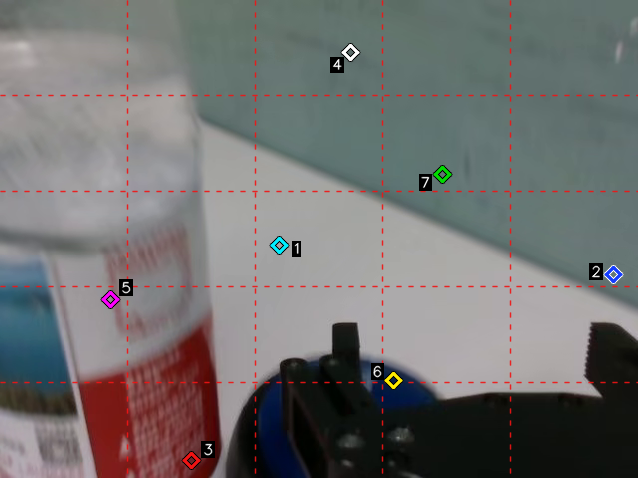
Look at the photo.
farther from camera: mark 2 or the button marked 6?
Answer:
Mark 2.
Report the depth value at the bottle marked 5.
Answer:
132 millimeters.
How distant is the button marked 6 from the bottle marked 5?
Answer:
121 millimeters.
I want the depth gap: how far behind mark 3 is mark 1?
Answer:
229 millimeters.
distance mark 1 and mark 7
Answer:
123 millimeters.
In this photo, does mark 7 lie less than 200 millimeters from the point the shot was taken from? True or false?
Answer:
False.
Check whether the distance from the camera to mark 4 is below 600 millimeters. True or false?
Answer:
True.
